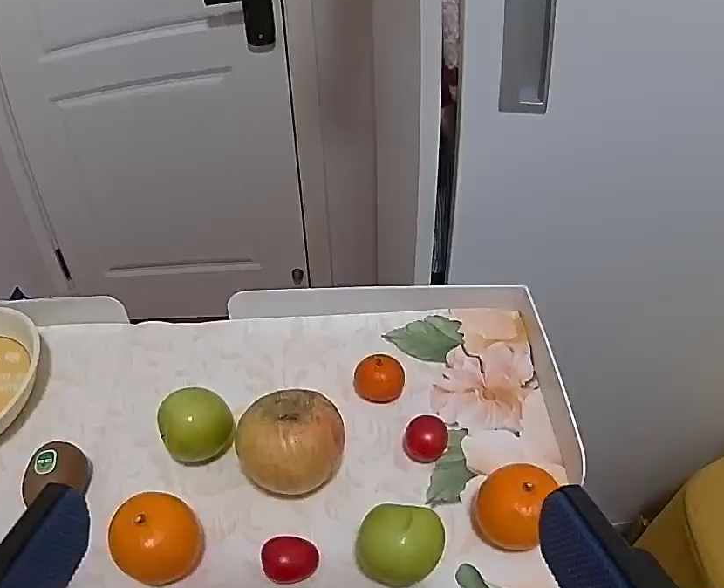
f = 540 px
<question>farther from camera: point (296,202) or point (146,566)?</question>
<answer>point (296,202)</answer>
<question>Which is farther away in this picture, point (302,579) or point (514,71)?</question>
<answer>point (514,71)</answer>
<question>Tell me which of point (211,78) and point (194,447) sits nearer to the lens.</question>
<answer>point (194,447)</answer>
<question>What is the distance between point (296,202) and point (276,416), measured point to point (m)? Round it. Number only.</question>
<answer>1.10</answer>
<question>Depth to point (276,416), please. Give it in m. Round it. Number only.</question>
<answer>0.33</answer>
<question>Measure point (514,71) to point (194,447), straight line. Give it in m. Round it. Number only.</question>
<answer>0.39</answer>
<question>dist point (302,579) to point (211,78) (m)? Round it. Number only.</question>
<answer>1.14</answer>
